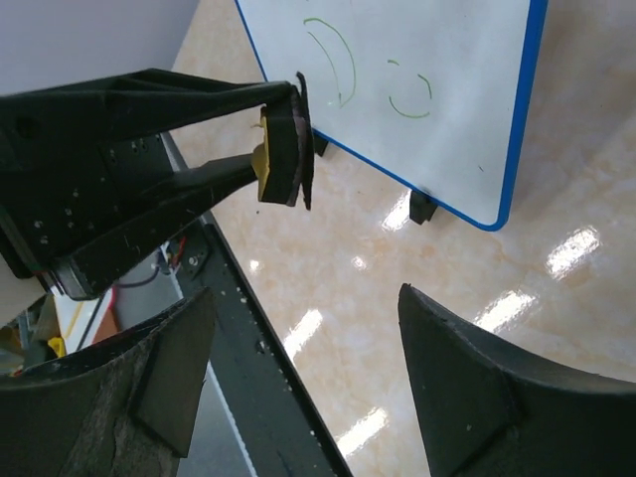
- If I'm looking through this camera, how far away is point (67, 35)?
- 62.7 cm
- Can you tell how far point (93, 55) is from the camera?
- 66.7 cm
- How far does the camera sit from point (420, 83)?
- 24.2 cm
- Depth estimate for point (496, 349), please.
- 8.8 cm
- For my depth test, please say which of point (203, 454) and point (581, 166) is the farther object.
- point (203, 454)
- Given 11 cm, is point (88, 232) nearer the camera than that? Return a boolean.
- false
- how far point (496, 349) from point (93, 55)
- 80.0 cm
